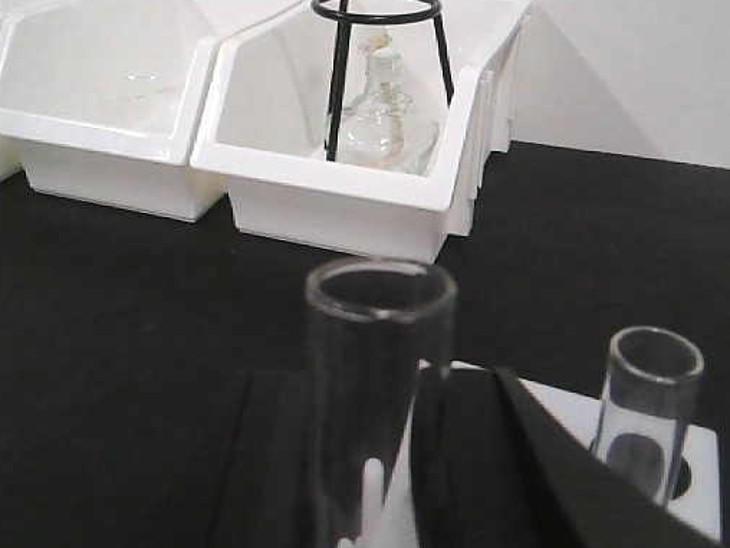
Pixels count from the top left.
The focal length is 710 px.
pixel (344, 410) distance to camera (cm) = 9.7
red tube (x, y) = not found
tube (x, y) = (382, 327)
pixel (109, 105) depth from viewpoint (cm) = 54.4
